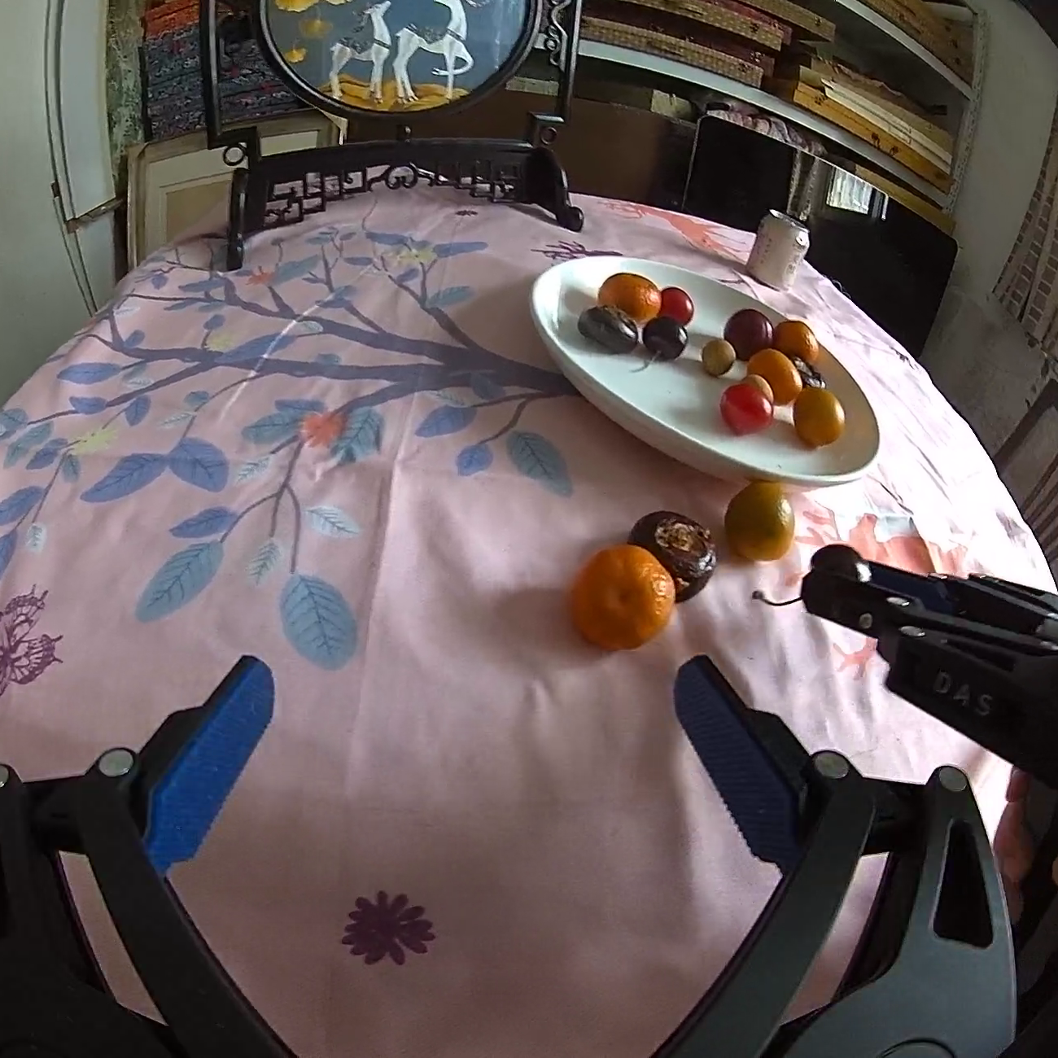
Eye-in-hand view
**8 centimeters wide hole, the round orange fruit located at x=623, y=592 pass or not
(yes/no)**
Yes

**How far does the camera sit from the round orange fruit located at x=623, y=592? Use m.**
0.168 meters

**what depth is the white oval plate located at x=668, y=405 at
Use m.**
0.276 meters

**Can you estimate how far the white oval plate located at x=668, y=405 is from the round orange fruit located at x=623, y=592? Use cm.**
15.5 centimeters

